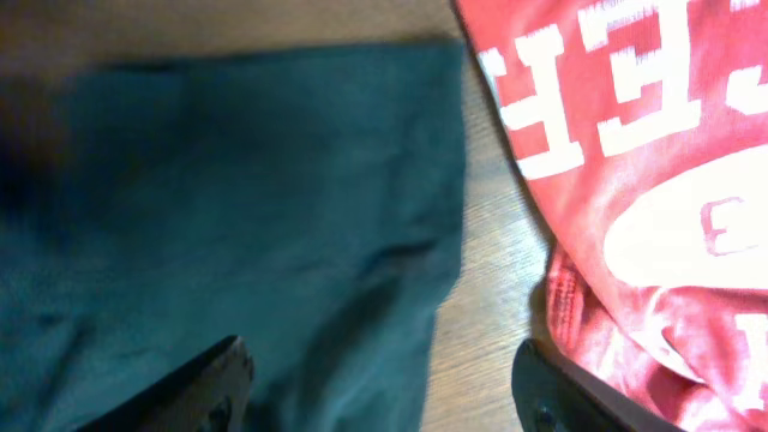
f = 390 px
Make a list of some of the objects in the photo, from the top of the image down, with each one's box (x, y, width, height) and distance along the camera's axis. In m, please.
red and white towel: [458, 0, 310, 431]; 0.142 m
dark green cloth: [0, 42, 464, 390]; 0.174 m

